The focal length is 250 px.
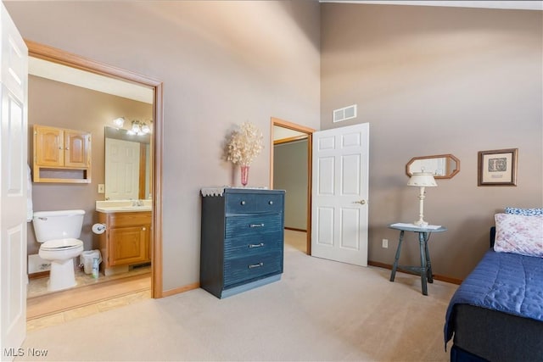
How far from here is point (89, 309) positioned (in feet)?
7.19

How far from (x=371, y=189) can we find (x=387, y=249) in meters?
0.84

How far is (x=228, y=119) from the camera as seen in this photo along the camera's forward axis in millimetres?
2918

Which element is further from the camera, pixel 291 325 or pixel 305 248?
pixel 305 248

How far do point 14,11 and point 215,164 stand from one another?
6.02ft

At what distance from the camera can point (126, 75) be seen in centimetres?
219

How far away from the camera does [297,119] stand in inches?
150

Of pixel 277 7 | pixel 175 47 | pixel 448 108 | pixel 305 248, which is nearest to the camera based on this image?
pixel 175 47

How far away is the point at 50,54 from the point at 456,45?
3.95 m

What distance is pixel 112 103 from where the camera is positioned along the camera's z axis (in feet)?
11.9

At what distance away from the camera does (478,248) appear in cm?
272

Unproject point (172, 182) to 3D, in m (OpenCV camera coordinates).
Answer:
(-0.96, 0.02, 2.45)

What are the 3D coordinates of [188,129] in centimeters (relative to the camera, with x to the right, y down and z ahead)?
(-84, -53, 257)

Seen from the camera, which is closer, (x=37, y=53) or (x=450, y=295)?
(x=37, y=53)

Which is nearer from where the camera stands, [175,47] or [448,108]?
[175,47]

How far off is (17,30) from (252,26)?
2350mm

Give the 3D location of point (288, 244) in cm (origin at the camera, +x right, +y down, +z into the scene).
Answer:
(34, 126, 500)

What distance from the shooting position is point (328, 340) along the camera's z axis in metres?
1.72

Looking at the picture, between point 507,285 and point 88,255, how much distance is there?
3.94m

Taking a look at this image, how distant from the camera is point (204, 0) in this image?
269cm

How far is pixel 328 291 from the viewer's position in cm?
259

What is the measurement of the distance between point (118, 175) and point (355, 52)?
12.9 feet

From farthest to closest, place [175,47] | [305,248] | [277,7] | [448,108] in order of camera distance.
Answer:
1. [305,248]
2. [277,7]
3. [448,108]
4. [175,47]
